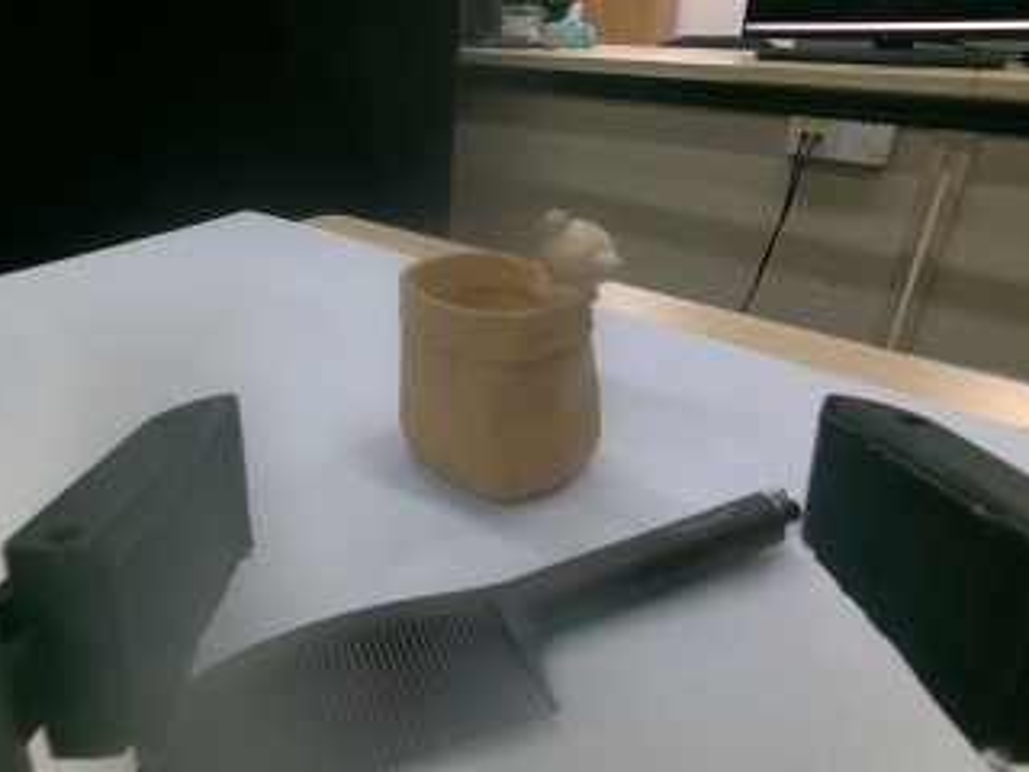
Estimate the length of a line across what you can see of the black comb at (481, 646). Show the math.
Real span ~ 4.0 cm
Edges: (465, 592), (505, 728)
Apparent span = sqrt((505 - 465)**2 + (728 - 592)**2) = 142 px
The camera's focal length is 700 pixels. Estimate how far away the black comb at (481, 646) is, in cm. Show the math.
Distance = focal length * real span / apparent span = 700 * 4.0 / 142 = 19.7 cm
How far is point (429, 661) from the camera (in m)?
0.20
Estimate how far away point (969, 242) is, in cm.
118.8
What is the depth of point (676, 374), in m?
0.37
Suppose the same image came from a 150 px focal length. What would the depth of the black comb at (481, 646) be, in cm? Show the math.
Distance = focal length * real span / apparent span = 150 * 4.0 / 142 = 4.2 cm
